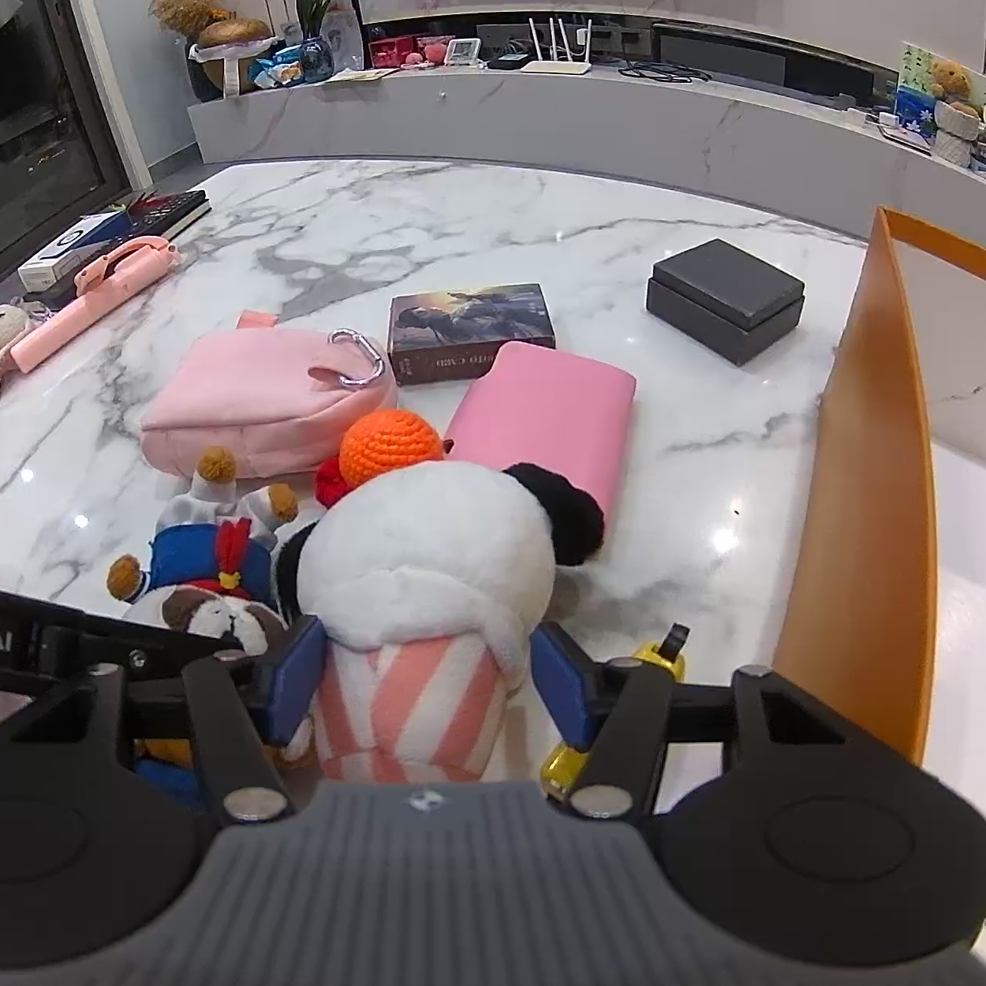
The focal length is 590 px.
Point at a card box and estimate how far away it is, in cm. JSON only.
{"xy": [472, 328], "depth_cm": 30.4}
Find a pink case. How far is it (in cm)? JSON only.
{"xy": [543, 411], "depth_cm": 25.5}
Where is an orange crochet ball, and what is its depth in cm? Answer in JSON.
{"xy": [390, 442], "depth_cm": 22.6}
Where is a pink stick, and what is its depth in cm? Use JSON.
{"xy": [102, 300], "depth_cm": 43.5}
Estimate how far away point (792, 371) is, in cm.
28.9
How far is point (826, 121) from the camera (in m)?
1.04
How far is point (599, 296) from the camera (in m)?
0.35
